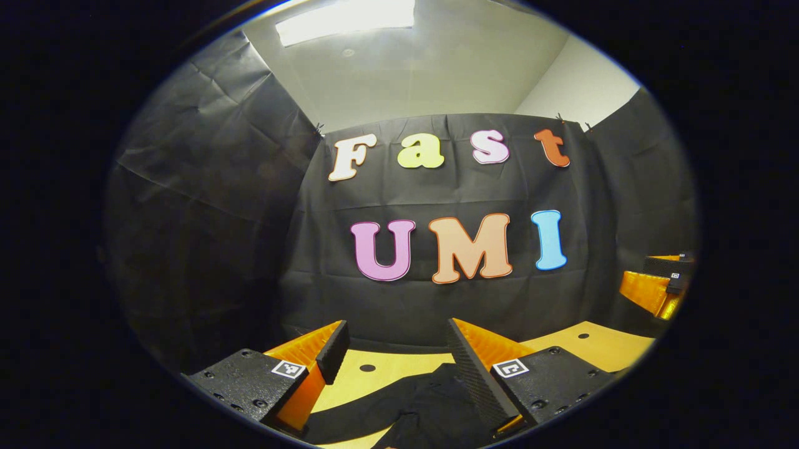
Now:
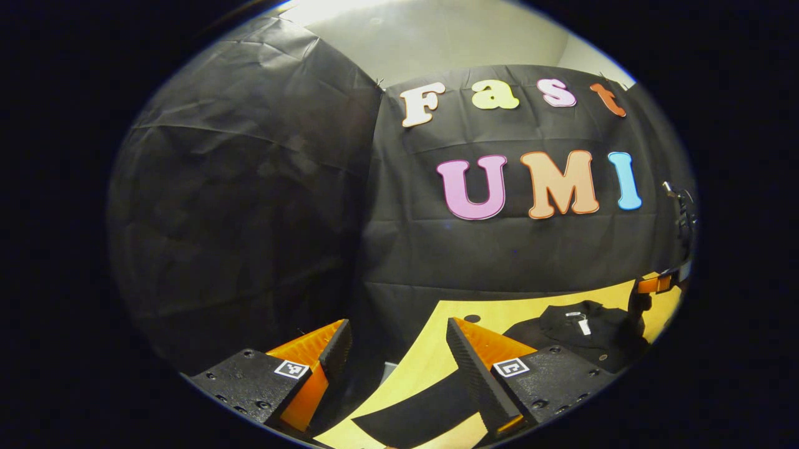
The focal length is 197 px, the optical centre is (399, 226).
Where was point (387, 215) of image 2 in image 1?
[300, 267]
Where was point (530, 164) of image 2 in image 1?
[437, 231]
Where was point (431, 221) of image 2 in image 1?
[342, 277]
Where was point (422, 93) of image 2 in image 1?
[354, 145]
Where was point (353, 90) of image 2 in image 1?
[286, 137]
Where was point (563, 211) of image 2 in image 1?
[470, 276]
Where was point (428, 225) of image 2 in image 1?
[335, 281]
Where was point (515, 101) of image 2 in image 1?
[440, 159]
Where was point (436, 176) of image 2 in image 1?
[349, 236]
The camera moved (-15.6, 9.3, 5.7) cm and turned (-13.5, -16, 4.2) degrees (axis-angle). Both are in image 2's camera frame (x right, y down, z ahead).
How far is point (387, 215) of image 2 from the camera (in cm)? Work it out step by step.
Same point in image 1: (300, 267)
Lens distortion: too large to triangulate
Depth by eye ≈ 95.9 cm
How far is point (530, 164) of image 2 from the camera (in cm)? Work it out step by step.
Same point in image 1: (437, 231)
Lens distortion: too large to triangulate
Depth by eye ≈ 62.3 cm
